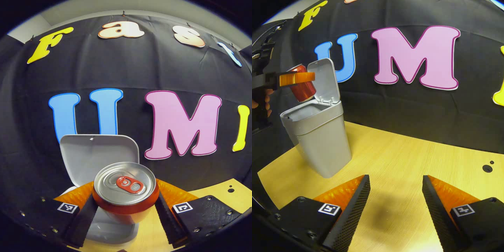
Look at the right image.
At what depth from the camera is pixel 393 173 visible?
0.467m

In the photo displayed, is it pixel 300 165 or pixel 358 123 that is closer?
pixel 300 165

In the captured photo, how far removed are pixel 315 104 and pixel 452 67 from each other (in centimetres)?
60.2

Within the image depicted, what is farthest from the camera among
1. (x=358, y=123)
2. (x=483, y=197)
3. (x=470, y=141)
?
(x=358, y=123)

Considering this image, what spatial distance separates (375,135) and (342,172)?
0.326m

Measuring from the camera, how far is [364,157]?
56.8 cm

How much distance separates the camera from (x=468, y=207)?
0.170 feet

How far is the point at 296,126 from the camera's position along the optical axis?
320 mm

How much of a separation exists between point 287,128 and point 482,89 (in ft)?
2.458

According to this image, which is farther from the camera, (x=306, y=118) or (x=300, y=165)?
(x=300, y=165)

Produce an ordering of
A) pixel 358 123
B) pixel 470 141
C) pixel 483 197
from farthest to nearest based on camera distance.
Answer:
pixel 358 123, pixel 470 141, pixel 483 197

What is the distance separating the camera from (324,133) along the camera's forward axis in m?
0.399

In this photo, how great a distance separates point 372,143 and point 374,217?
43.2 centimetres

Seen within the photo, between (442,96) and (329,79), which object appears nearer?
(329,79)

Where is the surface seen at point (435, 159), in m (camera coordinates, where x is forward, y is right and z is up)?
(0.505, 0.260, -0.173)

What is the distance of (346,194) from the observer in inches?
4.07

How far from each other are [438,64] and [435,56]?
38 mm

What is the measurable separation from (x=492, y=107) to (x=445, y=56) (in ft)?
1.004

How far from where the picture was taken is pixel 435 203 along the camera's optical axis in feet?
0.260

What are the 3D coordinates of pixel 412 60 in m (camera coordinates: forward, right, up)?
(0.423, 0.127, 0.299)

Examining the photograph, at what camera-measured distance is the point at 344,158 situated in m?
0.517

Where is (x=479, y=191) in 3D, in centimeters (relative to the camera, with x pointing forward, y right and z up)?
(29.3, 38.0, -29.0)

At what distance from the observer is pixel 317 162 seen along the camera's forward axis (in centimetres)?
40.2
